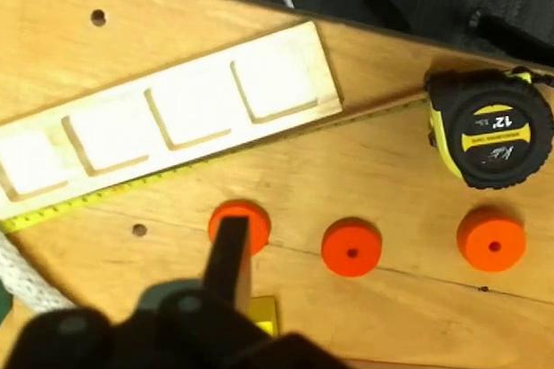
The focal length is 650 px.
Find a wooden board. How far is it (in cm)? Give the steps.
Location: (148, 122)
Edges: (135, 78), (165, 170)
Span in pixels = sqrt((165 - 135)**2 + (170 - 78)**2) = 97 px
Actual span ~ 5.5 cm
Depth = focal length * actual span / span in pixels = 650 * 5.5 / 97 = 36.9 cm
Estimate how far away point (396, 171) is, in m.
0.387
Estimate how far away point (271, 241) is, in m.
0.406
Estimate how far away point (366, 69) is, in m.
0.365
